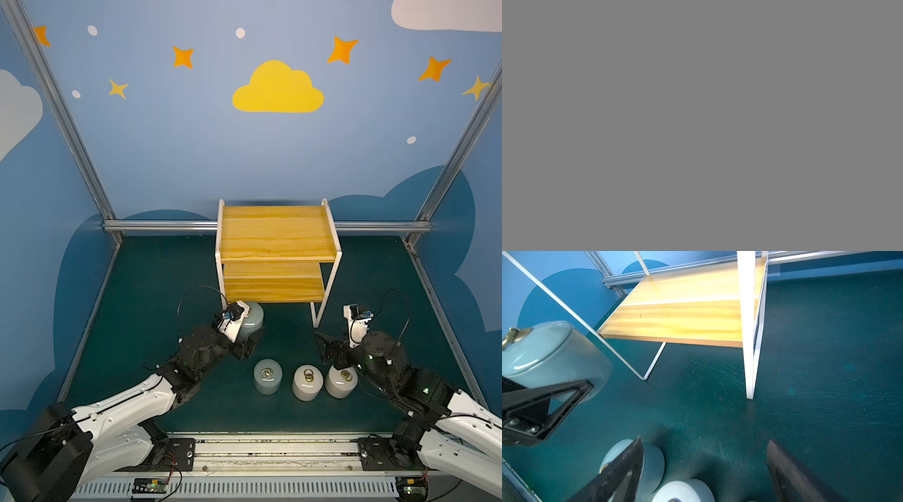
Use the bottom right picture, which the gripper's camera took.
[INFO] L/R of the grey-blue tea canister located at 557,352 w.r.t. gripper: Left.
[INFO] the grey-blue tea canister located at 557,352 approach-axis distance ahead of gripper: 8.4 centimeters.
